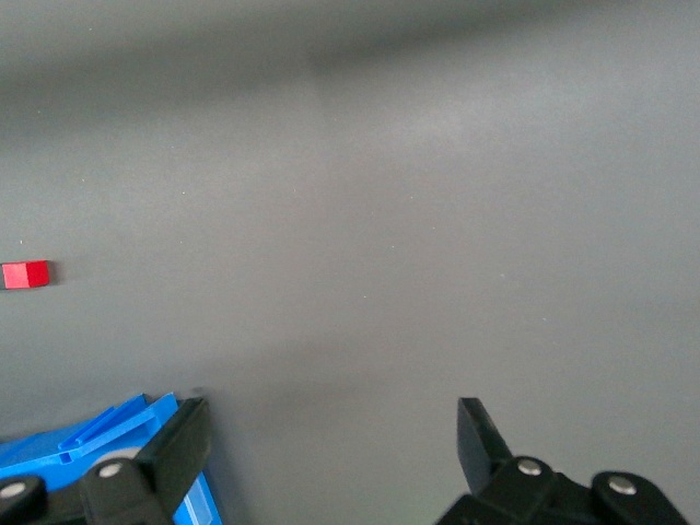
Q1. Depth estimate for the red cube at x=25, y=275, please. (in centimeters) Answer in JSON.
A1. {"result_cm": 59.5}

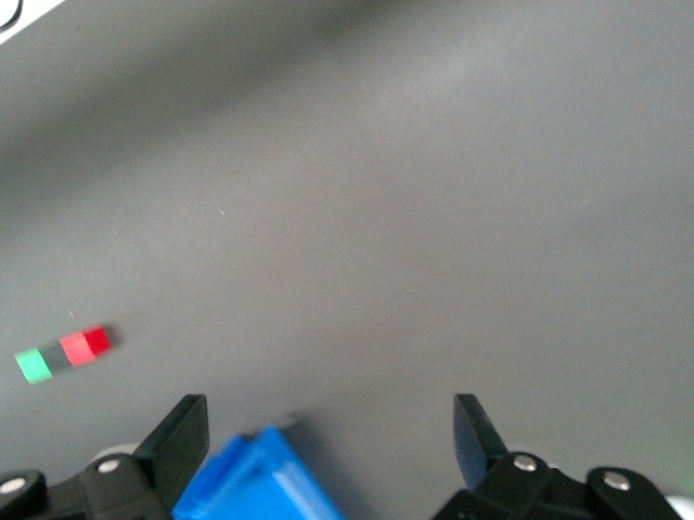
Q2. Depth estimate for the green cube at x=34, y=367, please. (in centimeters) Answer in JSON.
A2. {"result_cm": 58.0}

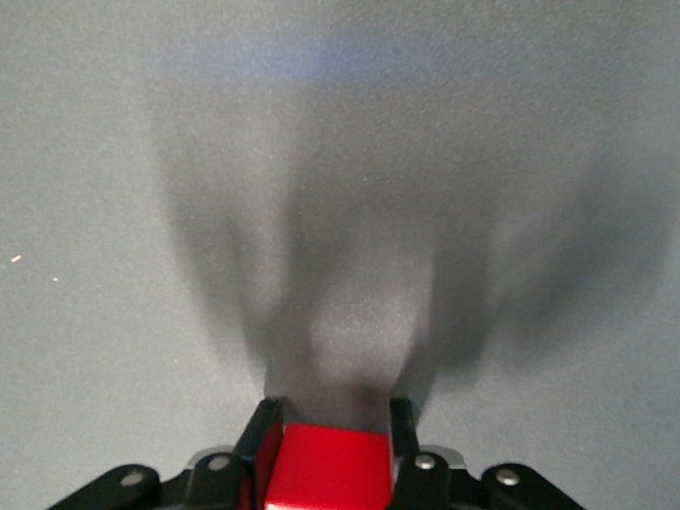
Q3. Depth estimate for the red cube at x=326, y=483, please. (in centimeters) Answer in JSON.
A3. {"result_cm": 12.8}

